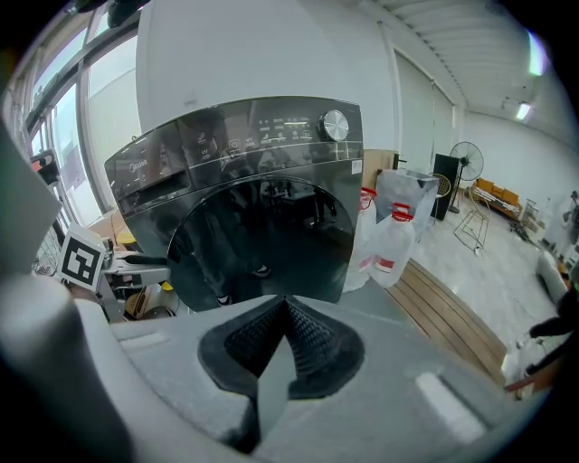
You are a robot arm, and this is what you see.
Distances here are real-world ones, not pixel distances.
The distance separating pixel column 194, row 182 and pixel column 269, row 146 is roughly 14.7 centimeters.
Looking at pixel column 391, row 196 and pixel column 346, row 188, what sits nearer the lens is pixel column 346, row 188.
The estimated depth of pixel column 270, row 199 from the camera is 26.4 centimeters.
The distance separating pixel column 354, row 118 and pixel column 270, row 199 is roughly 26.9 centimeters.
